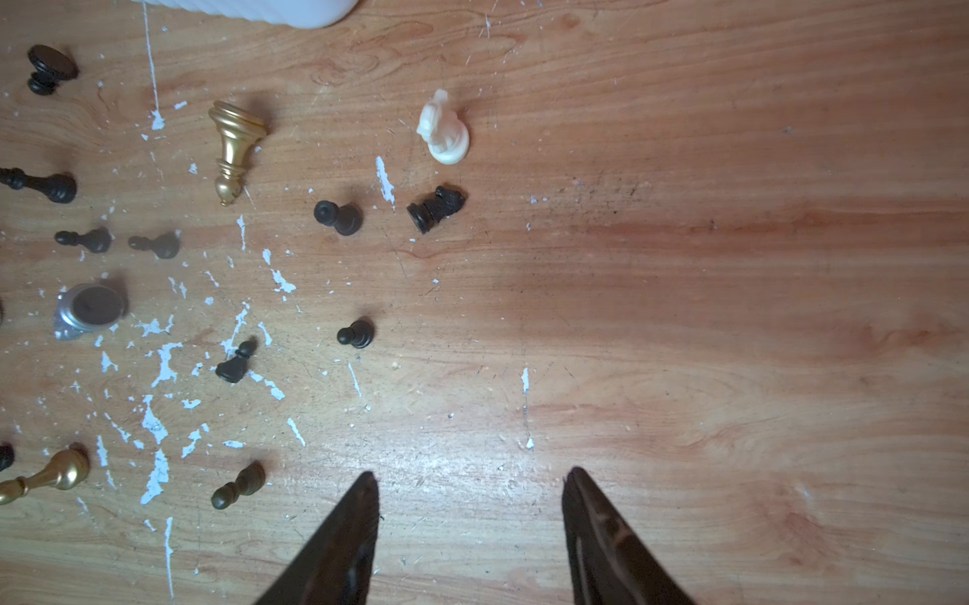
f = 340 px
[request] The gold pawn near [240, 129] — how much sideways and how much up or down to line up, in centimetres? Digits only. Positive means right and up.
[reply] -14.0, +8.0
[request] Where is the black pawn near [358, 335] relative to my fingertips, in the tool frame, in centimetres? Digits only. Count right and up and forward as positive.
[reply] -6.9, -2.1, +10.6
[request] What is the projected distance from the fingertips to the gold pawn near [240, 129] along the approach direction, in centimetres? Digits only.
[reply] 15.8
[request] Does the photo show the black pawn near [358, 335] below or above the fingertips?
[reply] above
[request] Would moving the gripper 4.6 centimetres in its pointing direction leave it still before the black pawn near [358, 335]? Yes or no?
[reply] yes
